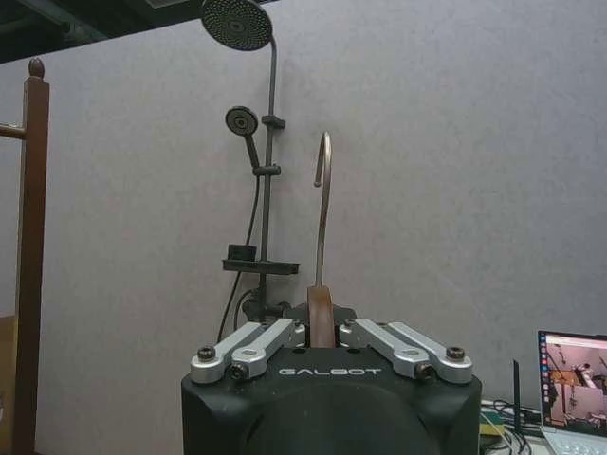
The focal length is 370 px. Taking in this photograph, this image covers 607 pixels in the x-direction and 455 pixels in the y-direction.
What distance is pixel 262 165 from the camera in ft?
4.89

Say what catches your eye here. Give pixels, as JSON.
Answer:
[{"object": "hanger", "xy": [322, 227]}]

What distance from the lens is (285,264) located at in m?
1.32

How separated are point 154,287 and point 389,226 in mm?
1084

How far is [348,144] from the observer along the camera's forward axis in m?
1.38

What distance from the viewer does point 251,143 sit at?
54.86 inches

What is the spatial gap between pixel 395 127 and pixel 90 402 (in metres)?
1.89

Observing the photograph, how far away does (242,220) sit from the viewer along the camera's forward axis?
1533mm

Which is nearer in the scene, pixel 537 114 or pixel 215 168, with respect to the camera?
pixel 537 114

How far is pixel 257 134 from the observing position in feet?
4.99

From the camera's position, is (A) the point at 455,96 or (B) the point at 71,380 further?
(B) the point at 71,380

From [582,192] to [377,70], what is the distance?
0.77 metres

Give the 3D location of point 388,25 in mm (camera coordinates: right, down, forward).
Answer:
(323, -741, 1340)

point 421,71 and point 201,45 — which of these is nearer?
point 421,71

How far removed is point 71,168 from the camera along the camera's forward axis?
1943 millimetres

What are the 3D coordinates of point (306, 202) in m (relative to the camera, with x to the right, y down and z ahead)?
(0.029, -0.105, 1.431)

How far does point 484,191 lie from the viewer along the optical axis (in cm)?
119.8

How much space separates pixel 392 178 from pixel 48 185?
5.981 ft
